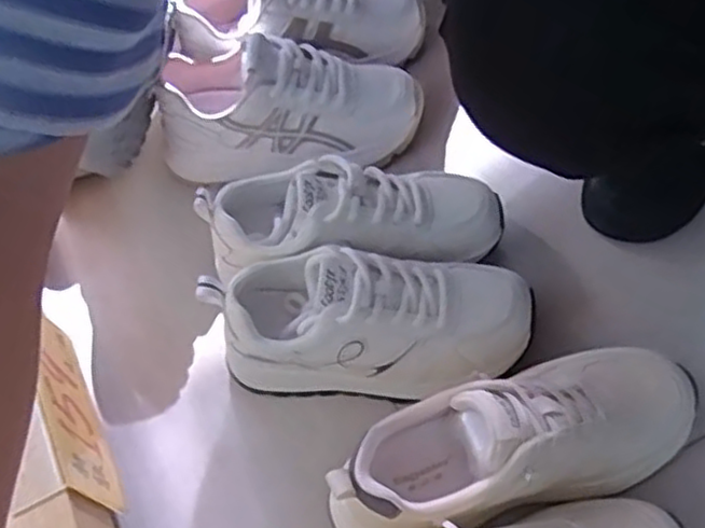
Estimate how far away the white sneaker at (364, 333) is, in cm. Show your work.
Edge pixels: (198, 298), (533, 318)
True size across the line of sight ≈ 24.7 cm
Size in pixels = √((533 - 198)² + (318 - 298)²) = 336 px
Focal length ≈ 750 px
Distance = focal length · true size / size in pixels = 750 · 24.7 / 336 = 55.1 cm
